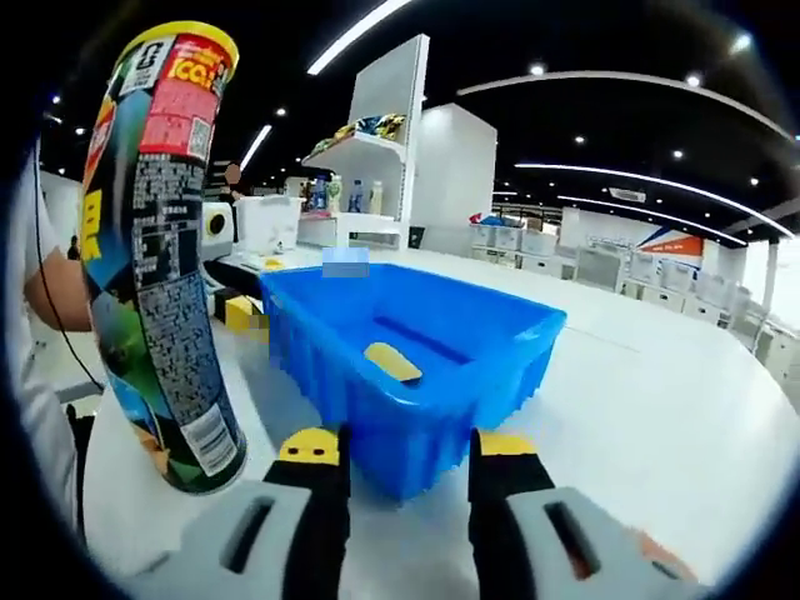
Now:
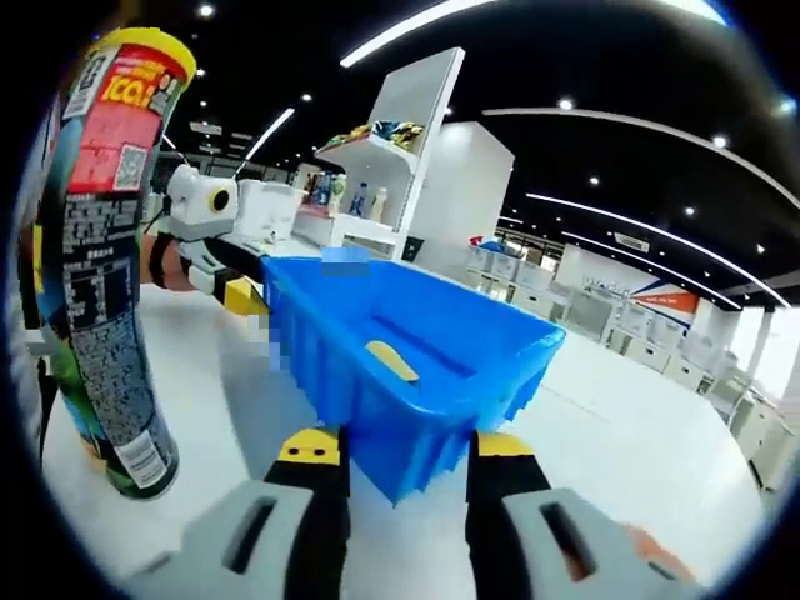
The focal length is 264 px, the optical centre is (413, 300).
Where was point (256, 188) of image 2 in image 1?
[255, 204]
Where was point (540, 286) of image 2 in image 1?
[546, 251]
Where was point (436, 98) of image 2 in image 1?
[411, 86]
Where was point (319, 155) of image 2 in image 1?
[306, 163]
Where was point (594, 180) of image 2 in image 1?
[579, 139]
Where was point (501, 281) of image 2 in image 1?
[507, 254]
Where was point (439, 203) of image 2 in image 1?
[432, 188]
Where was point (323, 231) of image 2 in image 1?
[327, 234]
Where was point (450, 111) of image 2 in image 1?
[426, 98]
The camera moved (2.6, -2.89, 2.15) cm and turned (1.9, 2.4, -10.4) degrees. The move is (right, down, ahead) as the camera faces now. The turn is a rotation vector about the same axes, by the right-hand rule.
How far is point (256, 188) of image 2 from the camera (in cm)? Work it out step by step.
Same point in image 1: (255, 204)
Lens distortion: too large to triangulate
Estimated depth ≈ 84.9 cm
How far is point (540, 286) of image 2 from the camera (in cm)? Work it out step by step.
Same point in image 1: (546, 251)
Lens distortion: too large to triangulate
Estimated depth ≈ 236.0 cm
